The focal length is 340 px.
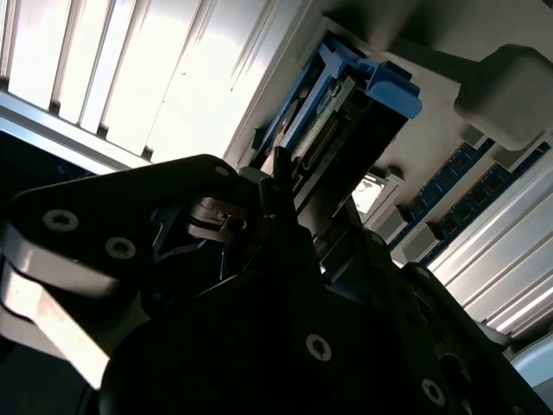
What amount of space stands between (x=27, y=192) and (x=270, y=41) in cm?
21.4

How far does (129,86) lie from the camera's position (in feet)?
0.866

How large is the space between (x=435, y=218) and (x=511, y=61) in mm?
211

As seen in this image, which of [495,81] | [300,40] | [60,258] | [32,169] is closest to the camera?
[60,258]

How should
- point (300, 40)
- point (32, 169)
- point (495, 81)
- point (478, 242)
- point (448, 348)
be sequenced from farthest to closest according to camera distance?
1. point (32, 169)
2. point (478, 242)
3. point (300, 40)
4. point (495, 81)
5. point (448, 348)

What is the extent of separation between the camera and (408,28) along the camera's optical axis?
0.232 metres

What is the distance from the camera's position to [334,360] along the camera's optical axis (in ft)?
0.210

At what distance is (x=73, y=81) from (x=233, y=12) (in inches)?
5.38

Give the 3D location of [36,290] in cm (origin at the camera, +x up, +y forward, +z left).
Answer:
(-1.7, 6.6, 4.7)

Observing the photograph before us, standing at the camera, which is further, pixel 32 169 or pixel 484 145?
pixel 32 169

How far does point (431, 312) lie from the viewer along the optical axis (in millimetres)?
108

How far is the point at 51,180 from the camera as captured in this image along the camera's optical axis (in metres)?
1.231

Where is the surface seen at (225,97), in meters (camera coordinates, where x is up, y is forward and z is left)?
(0.085, 0.266, 0.039)

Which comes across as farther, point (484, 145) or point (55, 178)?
point (55, 178)

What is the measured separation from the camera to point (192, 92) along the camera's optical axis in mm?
265

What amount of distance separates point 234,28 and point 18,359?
137.8 cm

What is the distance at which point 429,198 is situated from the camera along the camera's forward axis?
0.909 feet

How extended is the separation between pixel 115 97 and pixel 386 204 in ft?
0.785

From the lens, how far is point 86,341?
62 mm

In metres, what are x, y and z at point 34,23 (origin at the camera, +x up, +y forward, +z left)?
(0.131, 0.243, 0.174)

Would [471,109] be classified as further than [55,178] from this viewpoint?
No

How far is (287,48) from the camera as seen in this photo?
246 millimetres

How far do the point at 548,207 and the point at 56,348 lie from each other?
0.374 meters
